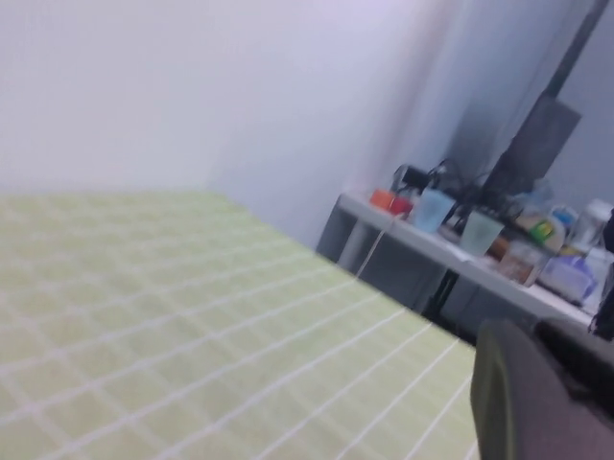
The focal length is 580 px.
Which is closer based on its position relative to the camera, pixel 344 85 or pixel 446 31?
pixel 344 85

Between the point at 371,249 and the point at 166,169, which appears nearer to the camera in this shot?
the point at 166,169

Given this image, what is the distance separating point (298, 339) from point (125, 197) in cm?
30.4

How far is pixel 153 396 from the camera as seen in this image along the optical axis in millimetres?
426

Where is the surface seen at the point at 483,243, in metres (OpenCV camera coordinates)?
(0.379, 0.013, 1.216)

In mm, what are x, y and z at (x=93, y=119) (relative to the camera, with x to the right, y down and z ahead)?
(-235, -134, 663)

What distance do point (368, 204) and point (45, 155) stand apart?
2.601 ft

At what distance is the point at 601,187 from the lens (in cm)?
192.0

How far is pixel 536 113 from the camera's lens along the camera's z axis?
162.2 centimetres

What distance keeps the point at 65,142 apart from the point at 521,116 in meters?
1.825

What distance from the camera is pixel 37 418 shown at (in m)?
0.367

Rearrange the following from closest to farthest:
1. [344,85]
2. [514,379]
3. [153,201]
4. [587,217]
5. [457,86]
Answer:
[514,379] < [153,201] < [344,85] < [587,217] < [457,86]

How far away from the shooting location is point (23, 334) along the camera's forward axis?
43.0 centimetres

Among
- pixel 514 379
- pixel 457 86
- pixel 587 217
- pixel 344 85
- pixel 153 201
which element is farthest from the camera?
pixel 457 86

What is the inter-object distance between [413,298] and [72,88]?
145.9 cm

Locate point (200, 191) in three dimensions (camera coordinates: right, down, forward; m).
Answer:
(-0.151, -0.070, 0.870)

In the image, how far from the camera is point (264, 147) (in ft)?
3.168

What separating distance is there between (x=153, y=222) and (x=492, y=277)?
0.730m

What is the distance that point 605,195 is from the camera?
6.287ft

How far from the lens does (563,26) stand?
2.008m

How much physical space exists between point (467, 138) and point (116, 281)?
59.41 inches

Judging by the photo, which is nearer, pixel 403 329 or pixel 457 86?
pixel 403 329

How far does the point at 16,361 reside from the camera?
1.323 ft
